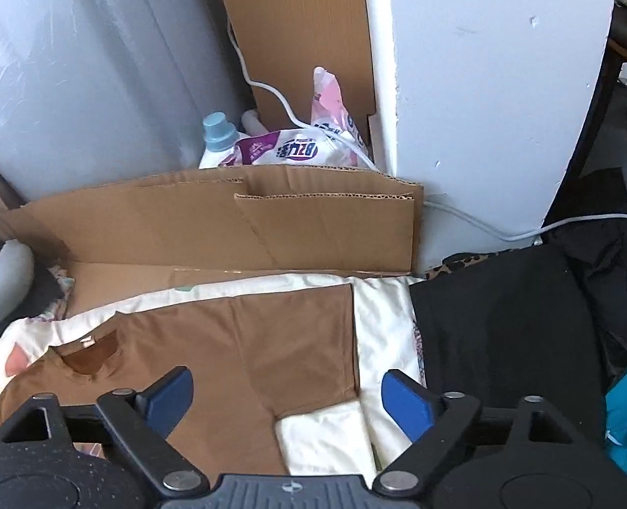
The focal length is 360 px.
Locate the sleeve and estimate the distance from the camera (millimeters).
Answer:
(298, 338), 547 millimeters

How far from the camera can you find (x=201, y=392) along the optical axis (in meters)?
0.519

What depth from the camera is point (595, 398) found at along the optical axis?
1.181ft

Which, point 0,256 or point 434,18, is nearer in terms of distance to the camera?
point 434,18

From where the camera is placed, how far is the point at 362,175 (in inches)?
17.86

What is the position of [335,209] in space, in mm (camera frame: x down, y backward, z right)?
(-56, -461, 28)

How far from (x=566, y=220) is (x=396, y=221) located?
30.9 cm

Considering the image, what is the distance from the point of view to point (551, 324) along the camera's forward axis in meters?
0.408

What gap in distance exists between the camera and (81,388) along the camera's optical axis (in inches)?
21.31

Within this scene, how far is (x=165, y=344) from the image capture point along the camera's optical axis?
57.7 centimetres

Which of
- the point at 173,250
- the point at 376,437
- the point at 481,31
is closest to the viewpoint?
the point at 481,31

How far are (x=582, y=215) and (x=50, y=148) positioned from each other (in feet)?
3.129

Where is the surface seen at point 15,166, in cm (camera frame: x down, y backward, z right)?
(-20.0, -55.5, -60.4)

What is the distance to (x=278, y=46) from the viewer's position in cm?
62.1

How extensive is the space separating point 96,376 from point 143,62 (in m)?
0.533

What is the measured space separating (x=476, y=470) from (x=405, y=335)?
477 mm

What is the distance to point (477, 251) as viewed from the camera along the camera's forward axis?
21.48 inches

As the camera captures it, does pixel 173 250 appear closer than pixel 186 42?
No
